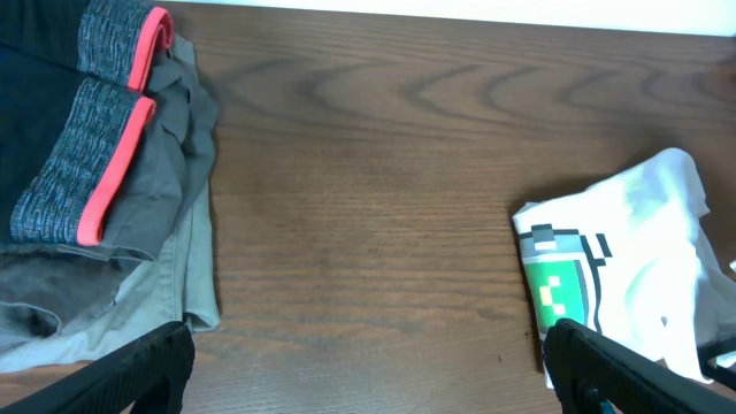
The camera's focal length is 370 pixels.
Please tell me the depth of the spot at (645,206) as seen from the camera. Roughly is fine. The depth is 15 inches.
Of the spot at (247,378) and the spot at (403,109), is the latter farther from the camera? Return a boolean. True
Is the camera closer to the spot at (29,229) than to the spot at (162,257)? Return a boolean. True
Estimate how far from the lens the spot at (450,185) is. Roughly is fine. It's about 16 inches away.
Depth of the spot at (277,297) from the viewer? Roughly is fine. Maybe 13 inches.
